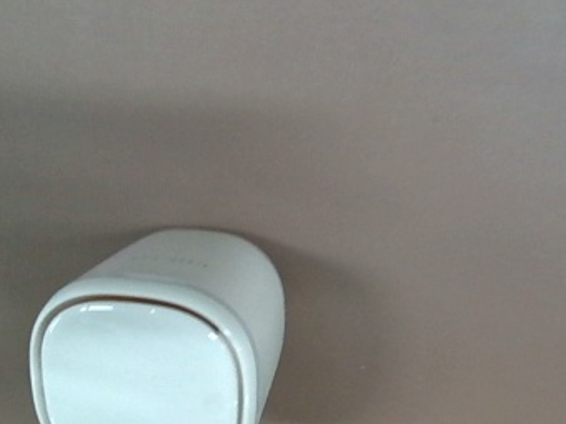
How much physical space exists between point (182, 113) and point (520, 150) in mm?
233

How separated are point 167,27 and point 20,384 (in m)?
0.318

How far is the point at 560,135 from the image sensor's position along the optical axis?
417 millimetres

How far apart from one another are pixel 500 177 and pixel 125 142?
26.4 cm

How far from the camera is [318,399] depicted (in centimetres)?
50.4

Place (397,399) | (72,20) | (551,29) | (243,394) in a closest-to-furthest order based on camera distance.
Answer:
(243,394), (551,29), (72,20), (397,399)

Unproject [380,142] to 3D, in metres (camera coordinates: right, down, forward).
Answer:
(0.067, -0.048, 0.442)

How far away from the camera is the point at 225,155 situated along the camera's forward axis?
1.524 feet

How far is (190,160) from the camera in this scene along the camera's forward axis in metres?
0.471

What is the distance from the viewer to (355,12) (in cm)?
42.3

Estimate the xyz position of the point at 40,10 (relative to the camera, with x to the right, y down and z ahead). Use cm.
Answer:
(-15.9, -13.3, 46.3)

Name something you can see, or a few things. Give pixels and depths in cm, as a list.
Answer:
- can (155,364): 35.9 cm

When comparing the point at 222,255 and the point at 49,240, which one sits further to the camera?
the point at 49,240

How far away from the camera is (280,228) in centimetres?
47.2

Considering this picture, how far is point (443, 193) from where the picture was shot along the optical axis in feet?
1.451

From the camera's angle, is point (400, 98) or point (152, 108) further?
point (152, 108)

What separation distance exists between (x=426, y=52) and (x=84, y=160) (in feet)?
0.831

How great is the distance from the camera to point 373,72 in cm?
43.0
